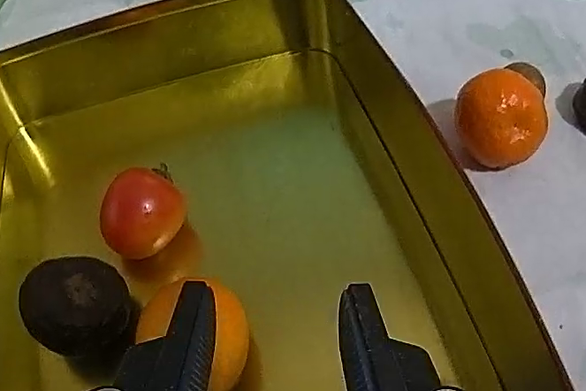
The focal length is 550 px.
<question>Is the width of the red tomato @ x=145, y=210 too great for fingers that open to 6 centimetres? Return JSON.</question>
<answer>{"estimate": false}</answer>
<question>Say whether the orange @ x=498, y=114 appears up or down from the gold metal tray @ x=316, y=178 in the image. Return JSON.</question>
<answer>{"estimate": "up"}</answer>
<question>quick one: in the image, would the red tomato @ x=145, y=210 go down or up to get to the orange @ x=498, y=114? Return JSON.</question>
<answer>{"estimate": "up"}</answer>
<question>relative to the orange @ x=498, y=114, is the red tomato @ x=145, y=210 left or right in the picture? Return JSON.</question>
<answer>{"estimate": "left"}</answer>
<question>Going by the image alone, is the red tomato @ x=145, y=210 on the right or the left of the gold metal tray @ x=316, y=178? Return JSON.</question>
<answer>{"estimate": "left"}</answer>
